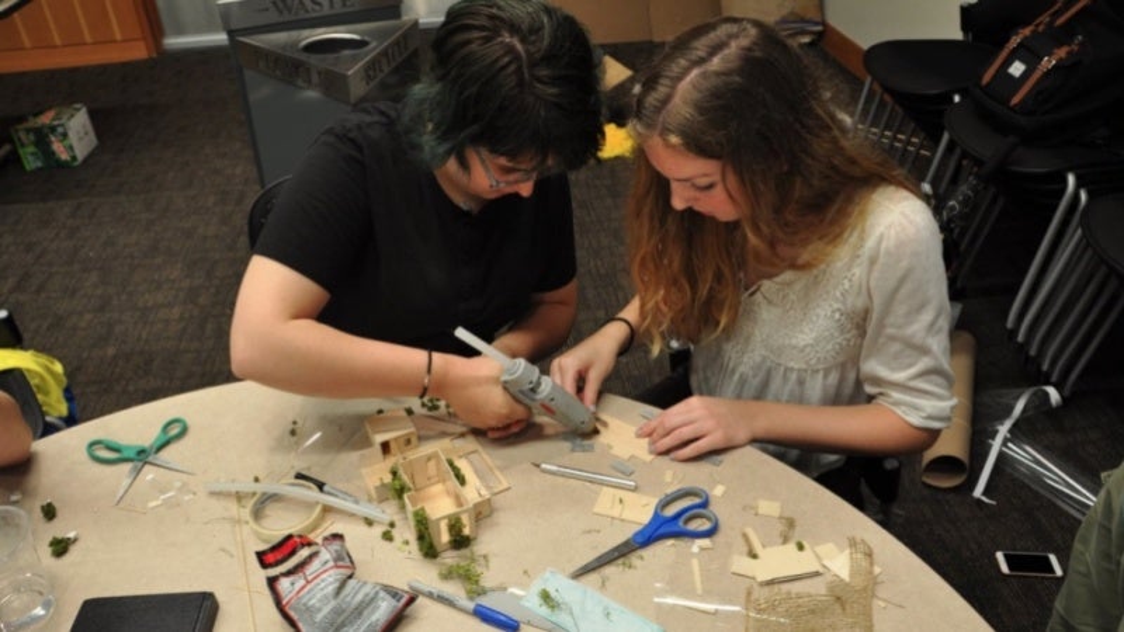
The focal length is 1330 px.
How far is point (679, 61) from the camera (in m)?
1.690
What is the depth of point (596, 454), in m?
1.729
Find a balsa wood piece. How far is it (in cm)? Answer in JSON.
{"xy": [774, 561], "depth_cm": 155.4}
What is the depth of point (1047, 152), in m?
2.958
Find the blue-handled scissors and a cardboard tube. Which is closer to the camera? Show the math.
Blue-handled scissors: at (665, 525), depth ≈ 160.5 cm
Cardboard tube: at (960, 431), depth ≈ 271.3 cm
Compare the depths: 160.5 < 271.3
Closer: blue-handled scissors
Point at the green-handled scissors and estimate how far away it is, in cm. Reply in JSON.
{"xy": [138, 452], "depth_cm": 174.4}
